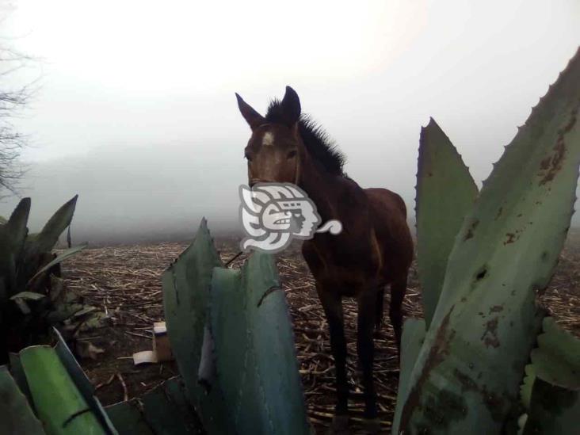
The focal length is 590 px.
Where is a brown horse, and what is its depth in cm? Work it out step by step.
Position in the image: (345, 250)
Edges: (286, 89), (376, 421)
Span in the image = √((376 - 286)² + (421 - 89)²) = 344 px
Physical span ≈ 170.0 cm
Depth = focal length · physical span / span in the image = 590 · 170.0 / 344 = 291.6 cm
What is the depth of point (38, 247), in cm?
295.3
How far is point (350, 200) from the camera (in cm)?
300.8
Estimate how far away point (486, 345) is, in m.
1.141
